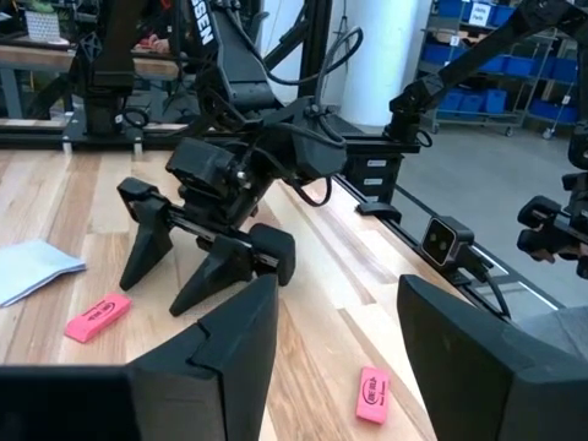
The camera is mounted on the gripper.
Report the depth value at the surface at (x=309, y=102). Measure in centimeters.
About 36 cm.
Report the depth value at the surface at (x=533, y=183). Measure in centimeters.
About 323 cm.
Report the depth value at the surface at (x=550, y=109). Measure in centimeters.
About 440 cm.
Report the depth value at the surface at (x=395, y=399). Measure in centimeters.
About 27 cm.
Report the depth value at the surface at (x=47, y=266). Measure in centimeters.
About 36 cm.
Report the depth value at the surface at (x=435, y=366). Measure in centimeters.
About 8 cm.
